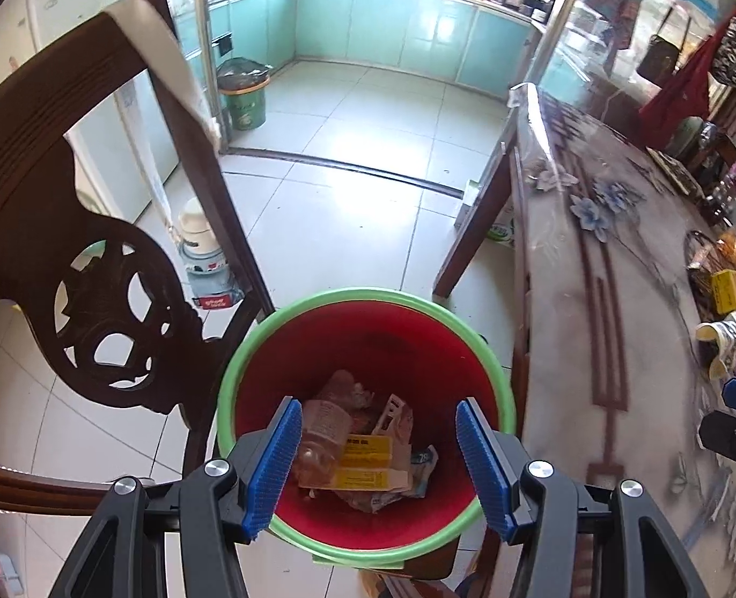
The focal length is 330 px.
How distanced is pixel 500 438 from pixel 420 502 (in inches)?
11.90

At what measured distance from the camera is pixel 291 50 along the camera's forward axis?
2.001m

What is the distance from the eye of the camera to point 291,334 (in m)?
0.303

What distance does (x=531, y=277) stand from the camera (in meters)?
0.281

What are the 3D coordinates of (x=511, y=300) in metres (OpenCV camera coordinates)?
(0.527, -0.002, 1.134)

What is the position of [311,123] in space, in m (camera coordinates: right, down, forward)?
(-0.310, -0.952, 1.588)

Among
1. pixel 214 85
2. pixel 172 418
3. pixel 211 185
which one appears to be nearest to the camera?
pixel 211 185

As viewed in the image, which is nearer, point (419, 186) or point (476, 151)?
point (419, 186)

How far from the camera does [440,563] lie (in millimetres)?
364

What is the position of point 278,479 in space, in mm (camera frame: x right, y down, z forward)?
(-28, 54, 87)

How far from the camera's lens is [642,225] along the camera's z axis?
31.5 centimetres

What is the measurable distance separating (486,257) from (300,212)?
2.447 ft

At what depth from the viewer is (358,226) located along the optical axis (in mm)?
1232

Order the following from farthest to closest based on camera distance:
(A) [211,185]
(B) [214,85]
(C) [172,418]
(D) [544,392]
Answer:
1. (B) [214,85]
2. (C) [172,418]
3. (A) [211,185]
4. (D) [544,392]

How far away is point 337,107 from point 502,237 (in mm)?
1230

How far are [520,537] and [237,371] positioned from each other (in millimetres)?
241

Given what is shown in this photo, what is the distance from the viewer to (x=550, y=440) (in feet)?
0.619

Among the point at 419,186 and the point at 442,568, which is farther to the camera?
the point at 419,186

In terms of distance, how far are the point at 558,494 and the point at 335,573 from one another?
910 mm

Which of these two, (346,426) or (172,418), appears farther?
(172,418)

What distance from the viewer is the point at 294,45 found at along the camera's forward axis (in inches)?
79.24

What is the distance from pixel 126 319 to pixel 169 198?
1.296 m

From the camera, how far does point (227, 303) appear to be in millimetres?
494
